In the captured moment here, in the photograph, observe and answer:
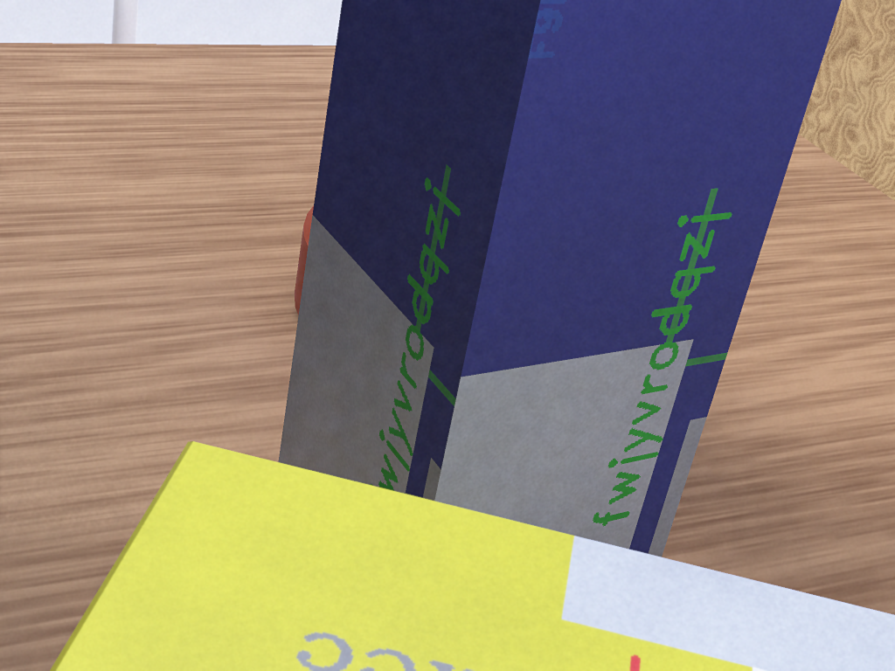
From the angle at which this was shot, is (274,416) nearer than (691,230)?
No

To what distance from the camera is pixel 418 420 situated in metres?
0.280

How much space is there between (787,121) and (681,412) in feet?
0.223

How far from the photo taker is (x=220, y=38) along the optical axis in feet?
10.472

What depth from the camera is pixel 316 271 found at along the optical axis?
31.2cm

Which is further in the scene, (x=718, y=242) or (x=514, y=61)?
(x=718, y=242)

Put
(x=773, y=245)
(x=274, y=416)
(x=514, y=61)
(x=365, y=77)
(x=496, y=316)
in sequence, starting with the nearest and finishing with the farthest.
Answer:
1. (x=514, y=61)
2. (x=496, y=316)
3. (x=365, y=77)
4. (x=274, y=416)
5. (x=773, y=245)

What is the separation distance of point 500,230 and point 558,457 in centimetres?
6.2

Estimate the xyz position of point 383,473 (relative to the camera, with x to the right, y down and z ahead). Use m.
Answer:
(-0.014, 0.029, 0.297)

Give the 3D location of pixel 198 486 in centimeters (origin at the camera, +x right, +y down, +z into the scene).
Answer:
(-2.6, 1.6, 14.8)

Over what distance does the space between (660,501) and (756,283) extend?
0.276 meters

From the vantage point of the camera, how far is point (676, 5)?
0.793 feet

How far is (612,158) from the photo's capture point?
0.831ft

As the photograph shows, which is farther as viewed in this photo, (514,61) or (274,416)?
(274,416)

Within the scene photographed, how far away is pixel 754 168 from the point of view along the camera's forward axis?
0.898ft

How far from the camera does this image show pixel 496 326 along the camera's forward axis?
0.857 feet

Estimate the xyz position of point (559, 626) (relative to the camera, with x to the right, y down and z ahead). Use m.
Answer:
(0.011, 0.029, 0.139)

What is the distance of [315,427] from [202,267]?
198 mm

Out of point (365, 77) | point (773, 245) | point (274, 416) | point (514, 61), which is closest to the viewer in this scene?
point (514, 61)

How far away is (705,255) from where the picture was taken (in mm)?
280

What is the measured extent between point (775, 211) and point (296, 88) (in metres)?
0.231

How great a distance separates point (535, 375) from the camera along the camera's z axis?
27.4cm

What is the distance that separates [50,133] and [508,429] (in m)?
0.364
